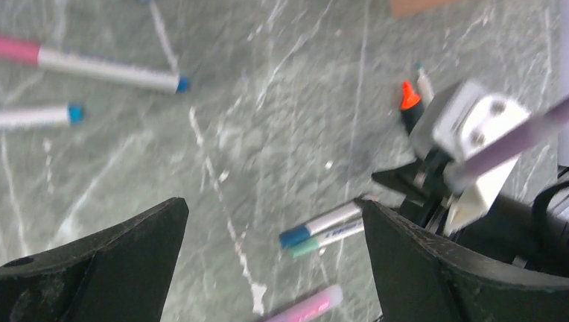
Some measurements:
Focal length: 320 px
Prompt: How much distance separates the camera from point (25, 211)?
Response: 22.0 cm

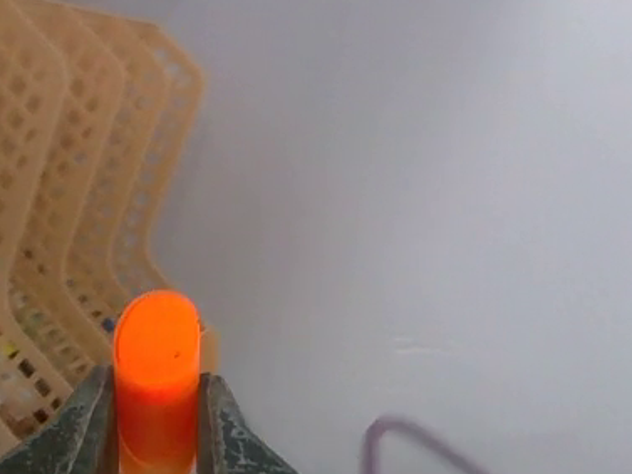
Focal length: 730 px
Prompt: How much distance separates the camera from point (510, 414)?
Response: 79.0 cm

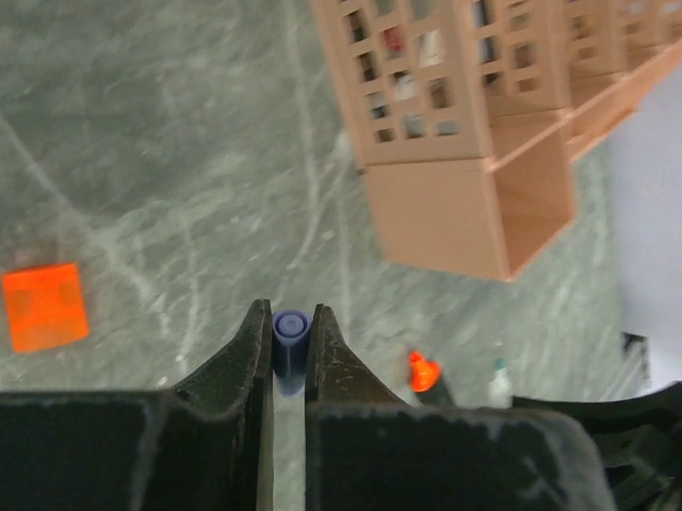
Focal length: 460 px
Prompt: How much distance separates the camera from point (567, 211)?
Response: 28.4 cm

